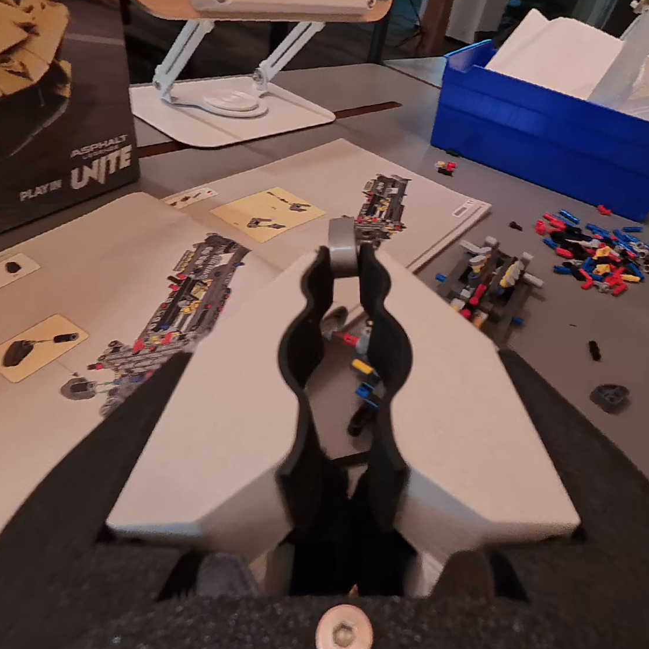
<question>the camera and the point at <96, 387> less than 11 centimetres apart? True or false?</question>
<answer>False.</answer>
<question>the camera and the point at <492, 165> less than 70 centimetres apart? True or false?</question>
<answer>True.</answer>
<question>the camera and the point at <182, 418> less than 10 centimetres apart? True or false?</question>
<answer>True.</answer>
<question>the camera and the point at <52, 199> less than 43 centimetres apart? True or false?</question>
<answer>True.</answer>
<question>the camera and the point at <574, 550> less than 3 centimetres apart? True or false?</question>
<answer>False.</answer>
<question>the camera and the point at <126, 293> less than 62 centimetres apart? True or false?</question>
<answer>True.</answer>
